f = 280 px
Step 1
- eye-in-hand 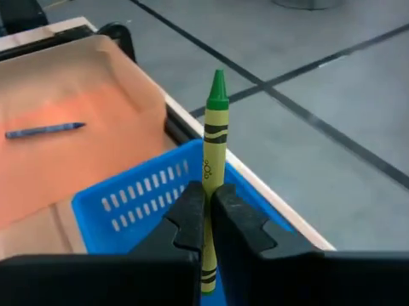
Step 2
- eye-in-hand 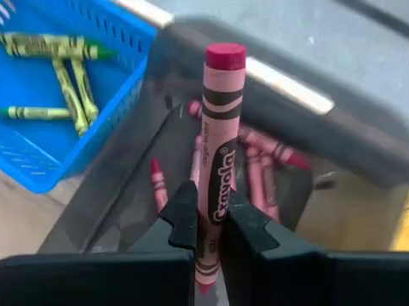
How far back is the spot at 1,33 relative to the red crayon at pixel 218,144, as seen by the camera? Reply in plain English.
13 centimetres farther.
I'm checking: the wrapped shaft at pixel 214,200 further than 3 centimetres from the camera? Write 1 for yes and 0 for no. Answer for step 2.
1
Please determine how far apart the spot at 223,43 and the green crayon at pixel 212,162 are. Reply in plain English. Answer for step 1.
I'd say 241 centimetres.
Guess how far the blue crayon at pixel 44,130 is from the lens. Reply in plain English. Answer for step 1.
It's 31 centimetres away.
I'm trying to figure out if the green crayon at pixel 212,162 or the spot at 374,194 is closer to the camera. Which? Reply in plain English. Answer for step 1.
The green crayon at pixel 212,162 is nearer the lens.
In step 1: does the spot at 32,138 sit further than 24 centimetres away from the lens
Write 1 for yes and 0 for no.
1
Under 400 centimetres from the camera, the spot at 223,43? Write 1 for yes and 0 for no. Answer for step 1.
1
